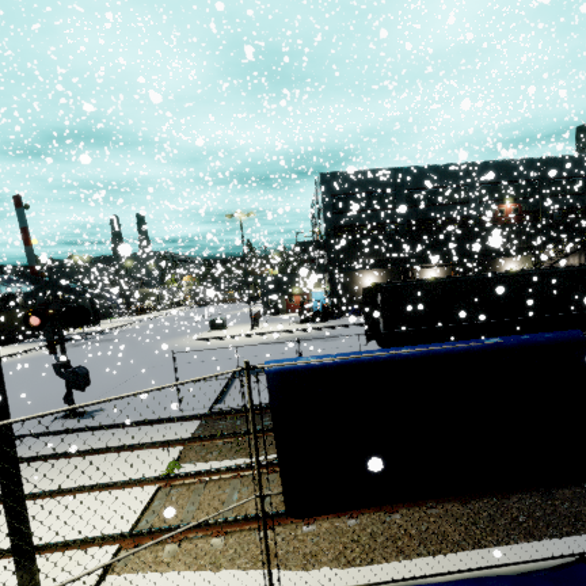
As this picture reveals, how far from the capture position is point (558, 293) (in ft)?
58.1

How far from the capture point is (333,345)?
27.0 m

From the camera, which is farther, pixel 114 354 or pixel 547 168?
pixel 547 168

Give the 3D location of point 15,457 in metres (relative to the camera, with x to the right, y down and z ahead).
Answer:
(-3.60, 2.19, 5.84)

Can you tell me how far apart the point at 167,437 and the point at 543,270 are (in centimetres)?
1599

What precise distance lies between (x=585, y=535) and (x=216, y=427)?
933cm

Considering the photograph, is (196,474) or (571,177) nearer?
(196,474)

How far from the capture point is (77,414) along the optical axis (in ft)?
50.3

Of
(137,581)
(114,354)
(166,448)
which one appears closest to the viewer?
(137,581)

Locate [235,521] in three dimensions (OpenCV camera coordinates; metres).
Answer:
(-0.93, 3.81, 6.99)

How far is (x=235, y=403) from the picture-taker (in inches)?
607

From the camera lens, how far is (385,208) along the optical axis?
46.9 meters

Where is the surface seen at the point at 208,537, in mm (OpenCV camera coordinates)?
(-1362, 4027, 6921)

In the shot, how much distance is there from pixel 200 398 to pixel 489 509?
1154 centimetres

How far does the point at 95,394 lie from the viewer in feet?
65.3

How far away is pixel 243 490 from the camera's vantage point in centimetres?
845

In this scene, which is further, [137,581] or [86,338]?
[86,338]

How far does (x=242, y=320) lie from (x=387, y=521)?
43.5 m

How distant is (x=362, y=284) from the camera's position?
155 ft

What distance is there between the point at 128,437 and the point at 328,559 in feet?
26.8

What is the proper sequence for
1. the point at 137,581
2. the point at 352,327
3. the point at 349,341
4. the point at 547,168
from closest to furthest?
the point at 137,581 < the point at 349,341 < the point at 352,327 < the point at 547,168

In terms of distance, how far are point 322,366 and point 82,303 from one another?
47.8m

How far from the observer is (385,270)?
4706 centimetres
